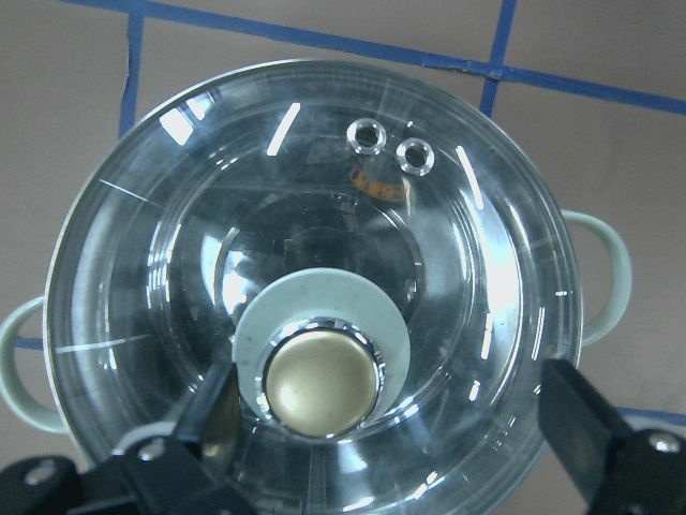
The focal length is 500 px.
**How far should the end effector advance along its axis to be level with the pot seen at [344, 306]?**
About 3.0 centimetres along the axis.

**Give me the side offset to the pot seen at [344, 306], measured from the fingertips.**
Close to 1.5 centimetres to the left.

